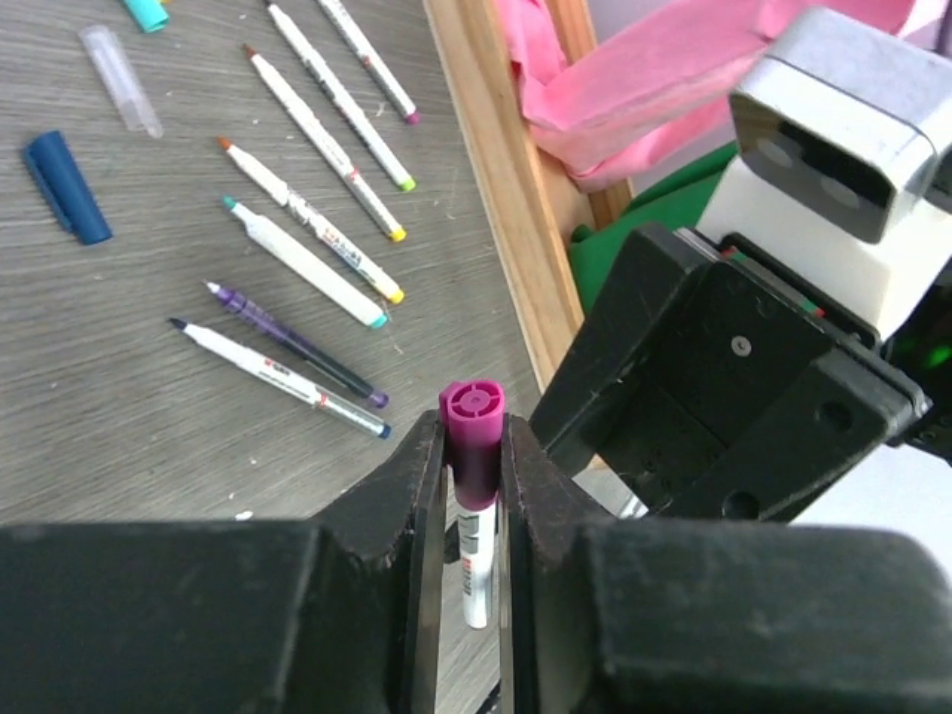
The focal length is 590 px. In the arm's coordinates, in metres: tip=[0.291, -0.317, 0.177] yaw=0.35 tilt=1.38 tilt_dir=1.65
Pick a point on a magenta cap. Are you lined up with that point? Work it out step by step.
Magenta cap: pixel (470, 405)
Going straight down, the gripper lands at: (155, 479)
Error right in the picture ≈ -0.022 m, ignoring height (the point only appears right of the landing spot because of the viewpoint)
Error up in the picture ≈ -0.003 m
Picture right, in the arm's axes = (cos(yaw), sin(yaw)) = (cos(0.35), sin(0.35)) = (0.939, 0.343)
Picture up, in the arm's axes = (-sin(yaw), cos(yaw)) = (-0.343, 0.939)
Move = error right × picture right + error up × picture up = -0.022 × (0.939, 0.343) + (-0.003) × (-0.343, 0.939) = (-0.020, -0.010) m
Goal = tip + move = (0.291, -0.317) + (-0.020, -0.010) = (0.271, -0.327) m
Distance to move = √((-0.020)² + (-0.010)²) = 0.022 m
Lined up (within 0.02 m)? 0.022 ≥ 0.02, so no
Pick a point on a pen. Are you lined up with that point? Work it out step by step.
Pen: pixel (259, 365)
Going straight down, the gripper lands at: (155, 479)
Error right in the picture ≈ 0.033 m
Error up in the picture ≈ 0.057 m
Picture right, in the arm's axes = (cos(yaw), sin(yaw)) = (cos(0.35), sin(0.35)) = (0.939, 0.343)
Picture up, in the arm's axes = (-sin(yaw), cos(yaw)) = (-0.343, 0.939)
Move = error right × picture right + error up × picture up = 0.033 × (0.939, 0.343) + 0.057 × (-0.343, 0.939) = (0.011, 0.065) m
Goal = tip + move = (0.291, -0.317) + (0.011, 0.065) = (0.302, -0.252) m
Distance to move = √(0.011² + 0.065²) = 0.066 m
Lined up (within 0.02 m)? 0.066 ≥ 0.02, so no
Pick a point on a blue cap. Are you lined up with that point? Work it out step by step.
Blue cap: pixel (48, 156)
Going straight down, the gripper lands at: (155, 479)
Error right in the picture ≈ -0.069 m
Error up in the picture ≈ 0.108 m
Picture right, in the arm's axes = (cos(yaw), sin(yaw)) = (cos(0.35), sin(0.35)) = (0.939, 0.343)
Picture up, in the arm's axes = (-sin(yaw), cos(yaw)) = (-0.343, 0.939)
Move = error right × picture right + error up × picture up = -0.069 × (0.939, 0.343) + 0.108 × (-0.343, 0.939) = (-0.102, 0.078) m
Goal = tip + move = (0.291, -0.317) + (-0.102, 0.078) = (0.189, -0.239) m
Distance to move = √((-0.102)² + 0.078²) = 0.128 m
Lined up (within 0.02 m)? 0.128 ≥ 0.02, so no
